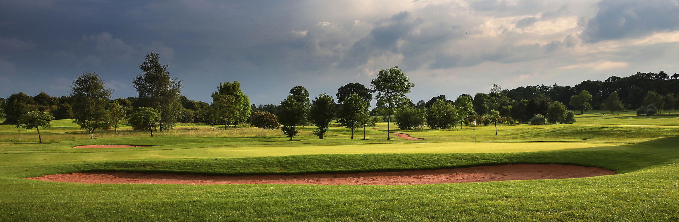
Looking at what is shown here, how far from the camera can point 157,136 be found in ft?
124

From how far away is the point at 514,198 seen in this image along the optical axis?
7.01 metres

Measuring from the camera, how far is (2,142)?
2877cm

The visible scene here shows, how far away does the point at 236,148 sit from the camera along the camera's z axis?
2275cm

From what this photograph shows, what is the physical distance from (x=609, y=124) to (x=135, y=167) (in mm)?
75408

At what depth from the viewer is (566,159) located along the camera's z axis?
1570cm

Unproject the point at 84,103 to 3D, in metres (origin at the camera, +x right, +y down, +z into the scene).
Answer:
(-40.40, -1.16, 45.78)

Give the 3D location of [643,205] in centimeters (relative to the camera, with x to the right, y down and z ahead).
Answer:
(641, 199, 609)

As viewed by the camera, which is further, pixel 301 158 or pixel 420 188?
pixel 301 158

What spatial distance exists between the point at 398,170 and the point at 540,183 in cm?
630

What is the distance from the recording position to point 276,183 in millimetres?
11586

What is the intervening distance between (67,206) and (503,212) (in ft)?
32.9

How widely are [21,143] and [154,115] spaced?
41.5 feet

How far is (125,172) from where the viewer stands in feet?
47.8

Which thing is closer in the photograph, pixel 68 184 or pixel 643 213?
pixel 643 213

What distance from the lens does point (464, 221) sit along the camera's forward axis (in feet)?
18.7

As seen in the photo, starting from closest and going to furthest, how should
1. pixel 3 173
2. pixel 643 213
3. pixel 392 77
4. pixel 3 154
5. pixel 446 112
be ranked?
pixel 643 213
pixel 3 173
pixel 3 154
pixel 392 77
pixel 446 112

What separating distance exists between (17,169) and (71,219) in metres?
11.9

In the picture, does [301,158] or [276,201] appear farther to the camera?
[301,158]

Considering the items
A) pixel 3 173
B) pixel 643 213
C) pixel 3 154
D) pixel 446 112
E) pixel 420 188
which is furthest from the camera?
pixel 446 112

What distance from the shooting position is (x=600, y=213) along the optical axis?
229 inches

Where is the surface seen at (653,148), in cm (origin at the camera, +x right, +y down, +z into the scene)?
(1861, 219, 1708)

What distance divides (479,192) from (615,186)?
3725mm
